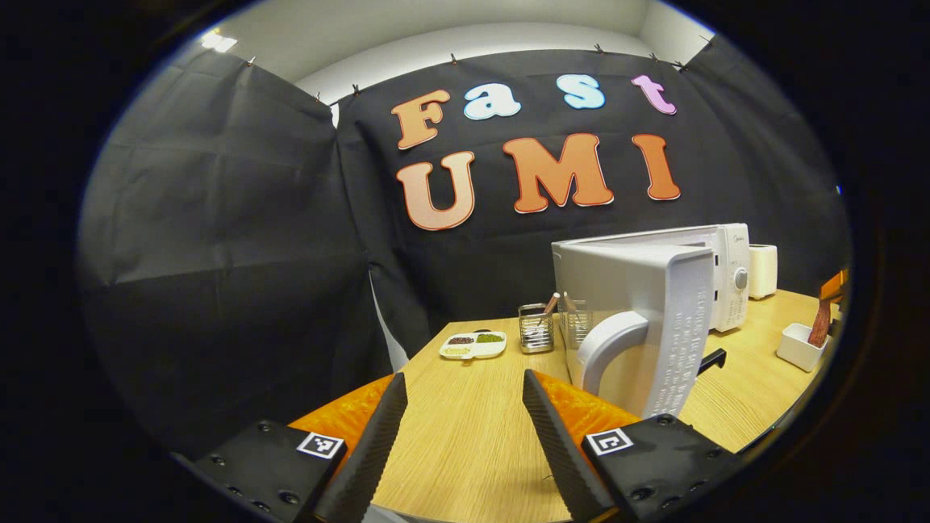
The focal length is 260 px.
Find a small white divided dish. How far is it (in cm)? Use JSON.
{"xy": [467, 350], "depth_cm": 57.5}
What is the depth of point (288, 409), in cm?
50.0
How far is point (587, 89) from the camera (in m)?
0.732
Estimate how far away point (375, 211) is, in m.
1.024
